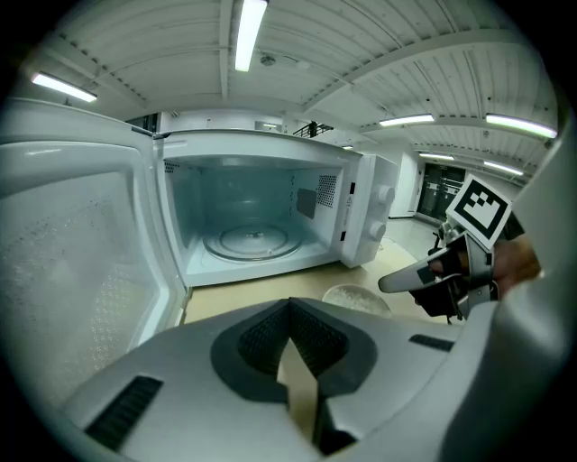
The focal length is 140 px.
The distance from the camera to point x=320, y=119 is 302.3 centimeters.
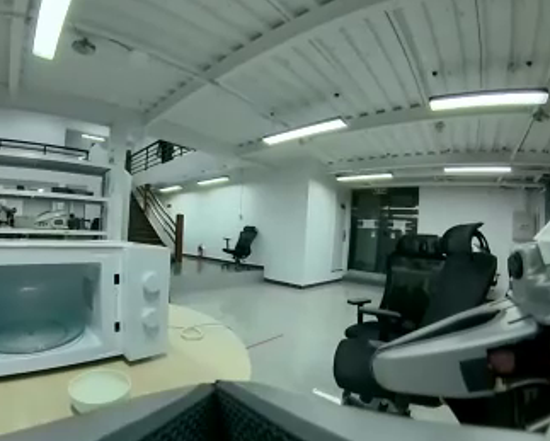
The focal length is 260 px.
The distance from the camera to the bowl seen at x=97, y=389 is 28.2 centimeters.
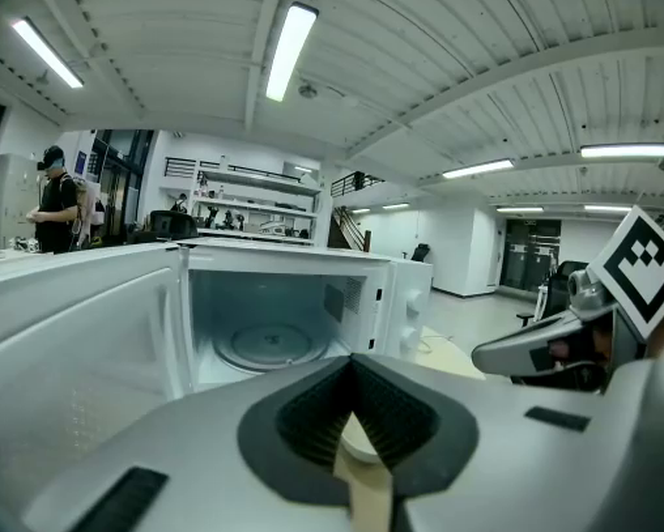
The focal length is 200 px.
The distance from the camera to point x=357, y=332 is 38.2 centimeters.
